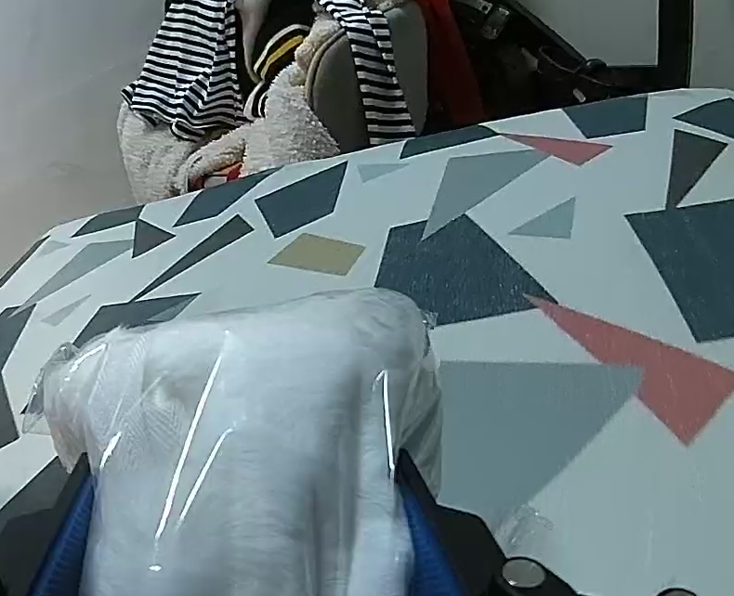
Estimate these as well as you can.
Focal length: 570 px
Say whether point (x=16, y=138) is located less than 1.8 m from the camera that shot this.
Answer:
Yep
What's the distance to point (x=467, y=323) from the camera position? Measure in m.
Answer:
0.324 m
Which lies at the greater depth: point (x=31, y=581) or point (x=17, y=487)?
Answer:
Point (x=17, y=487)
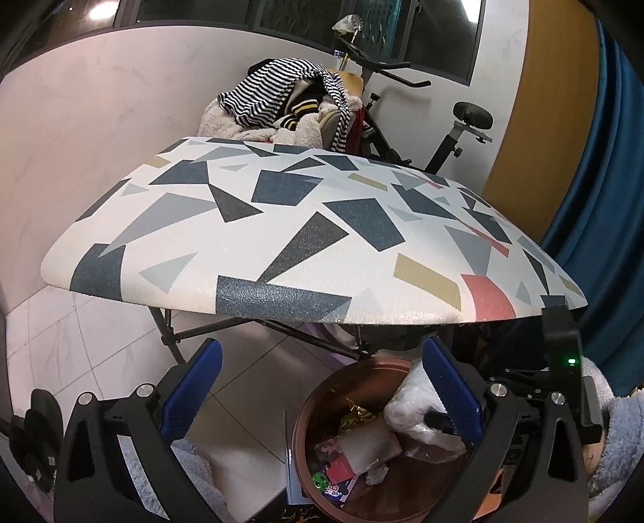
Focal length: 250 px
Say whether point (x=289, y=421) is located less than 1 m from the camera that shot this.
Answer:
Yep
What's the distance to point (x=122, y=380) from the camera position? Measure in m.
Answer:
0.483 m
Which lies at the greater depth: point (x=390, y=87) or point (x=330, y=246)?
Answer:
Point (x=390, y=87)
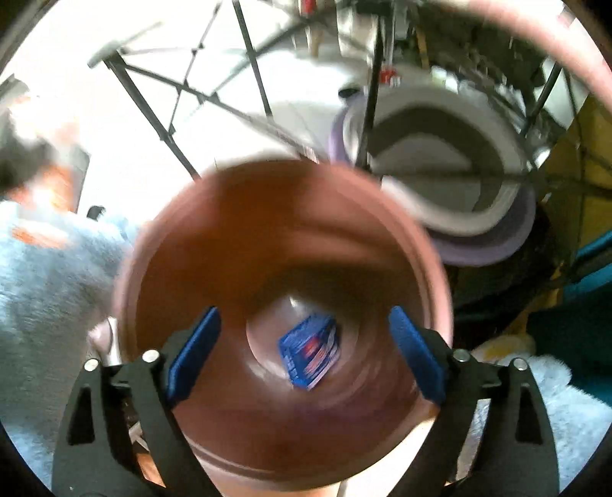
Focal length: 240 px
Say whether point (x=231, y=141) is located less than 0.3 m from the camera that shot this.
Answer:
Nope
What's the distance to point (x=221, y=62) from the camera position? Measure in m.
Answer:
0.884 m
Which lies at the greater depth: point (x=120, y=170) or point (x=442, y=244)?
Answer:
Point (x=120, y=170)
